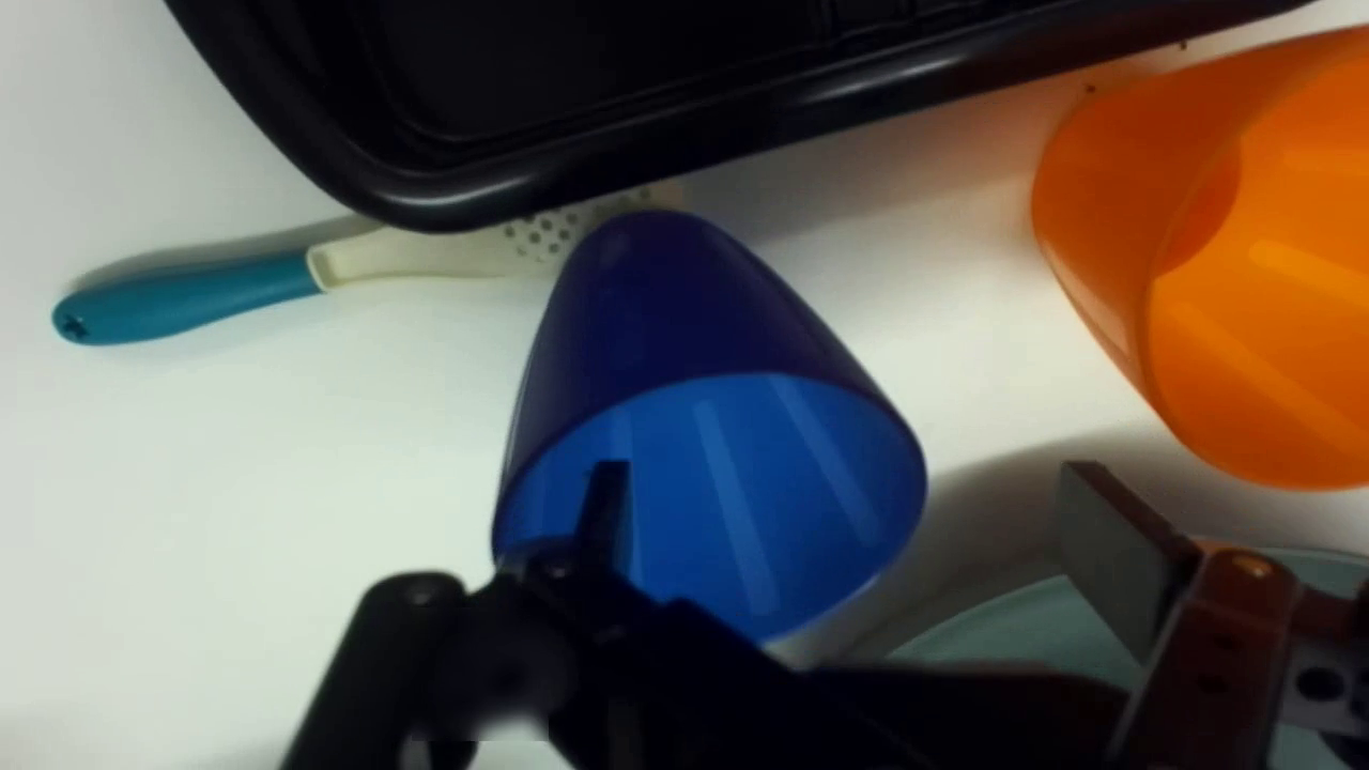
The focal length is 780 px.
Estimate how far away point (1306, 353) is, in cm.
15.0
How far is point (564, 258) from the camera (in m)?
0.19
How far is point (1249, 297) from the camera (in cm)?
16.4
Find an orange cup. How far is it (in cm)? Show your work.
Pixel: (1123, 203)
Opposite edges: (1199, 64), (1199, 457)
Span in the image = 457 − 64 = 393 px
True span ≈ 7.1 cm
Distance from the camera = focal length × true span ÷ span in the image = 780 × 7.1 ÷ 393 = 14.1 cm
